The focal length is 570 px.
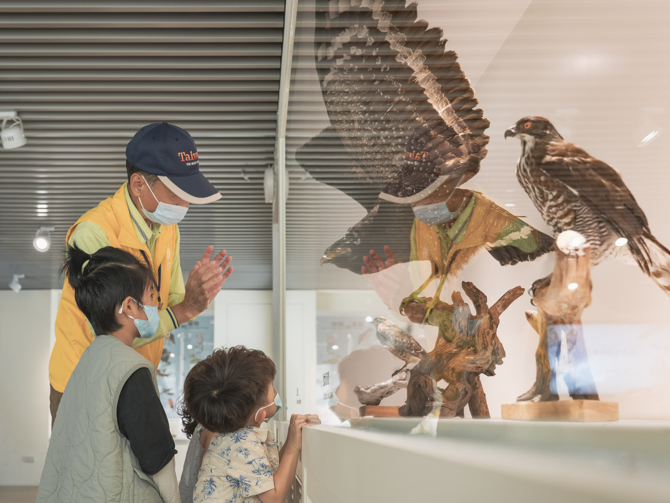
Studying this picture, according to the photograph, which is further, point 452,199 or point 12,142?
point 12,142

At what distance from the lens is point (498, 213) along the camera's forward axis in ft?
0.85

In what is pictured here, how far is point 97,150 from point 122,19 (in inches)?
47.9

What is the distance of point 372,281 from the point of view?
0.55m

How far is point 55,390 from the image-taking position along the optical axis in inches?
52.4

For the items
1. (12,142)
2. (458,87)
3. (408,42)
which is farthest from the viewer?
(12,142)

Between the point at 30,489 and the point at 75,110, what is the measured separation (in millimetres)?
6050

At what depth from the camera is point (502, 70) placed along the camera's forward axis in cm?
23

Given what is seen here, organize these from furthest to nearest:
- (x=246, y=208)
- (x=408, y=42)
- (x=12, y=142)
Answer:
(x=246, y=208) > (x=12, y=142) > (x=408, y=42)

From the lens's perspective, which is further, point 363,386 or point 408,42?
point 363,386

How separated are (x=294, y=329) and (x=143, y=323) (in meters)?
0.61

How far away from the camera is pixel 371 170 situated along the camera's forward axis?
57cm

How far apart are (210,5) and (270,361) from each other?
1438 millimetres

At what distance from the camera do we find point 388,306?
501mm

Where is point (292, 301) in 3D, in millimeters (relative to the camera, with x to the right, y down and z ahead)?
(-120, 141, 1606)

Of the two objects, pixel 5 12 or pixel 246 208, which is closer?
pixel 5 12

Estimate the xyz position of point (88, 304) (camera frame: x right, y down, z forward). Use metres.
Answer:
(-0.49, 0.11, 1.12)

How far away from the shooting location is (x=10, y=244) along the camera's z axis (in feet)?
16.7

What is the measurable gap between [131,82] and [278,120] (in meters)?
0.70

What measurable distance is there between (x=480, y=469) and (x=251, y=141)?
3.07 m

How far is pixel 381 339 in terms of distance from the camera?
531mm

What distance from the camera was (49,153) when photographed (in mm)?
3233

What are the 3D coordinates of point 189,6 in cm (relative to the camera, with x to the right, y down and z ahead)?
(-53, -90, 208)
